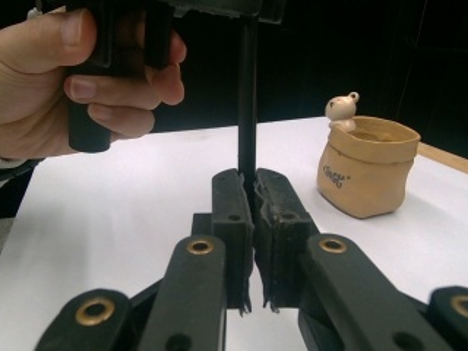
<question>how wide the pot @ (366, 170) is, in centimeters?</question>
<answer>7.6</answer>
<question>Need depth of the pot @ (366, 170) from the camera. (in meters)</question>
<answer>0.276</answer>
